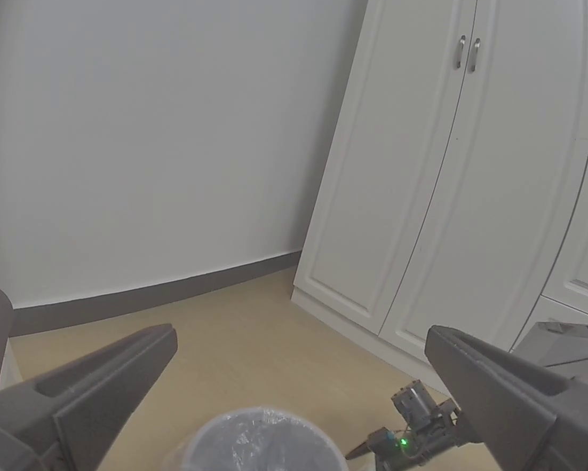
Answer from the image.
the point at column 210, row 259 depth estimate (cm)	102
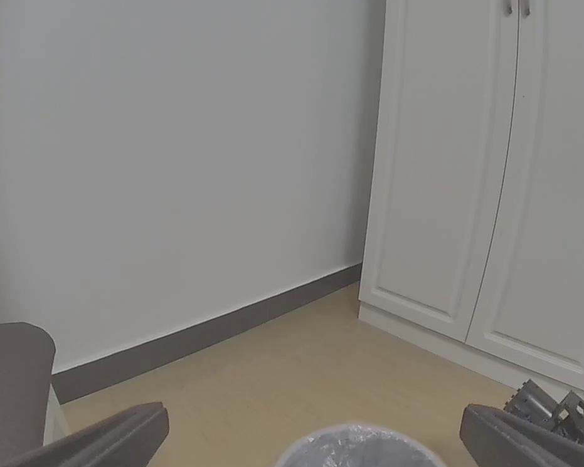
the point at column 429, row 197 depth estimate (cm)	88
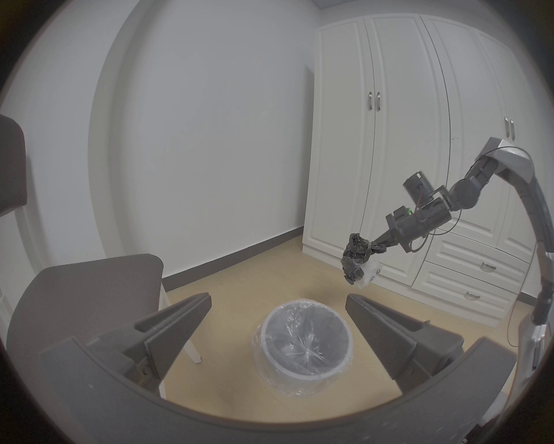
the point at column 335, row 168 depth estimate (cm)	84
